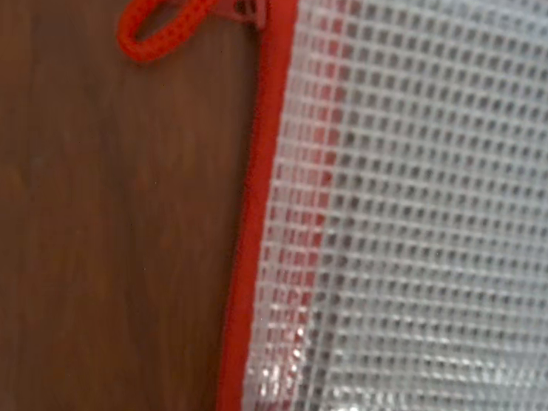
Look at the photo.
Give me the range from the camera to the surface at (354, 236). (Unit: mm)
94 mm

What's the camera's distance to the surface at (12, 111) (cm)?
8.6 cm

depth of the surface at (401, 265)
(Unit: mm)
97 mm

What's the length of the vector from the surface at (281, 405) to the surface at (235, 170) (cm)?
4.3 cm

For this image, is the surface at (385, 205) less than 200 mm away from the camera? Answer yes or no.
yes

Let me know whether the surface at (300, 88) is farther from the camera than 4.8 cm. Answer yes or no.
yes

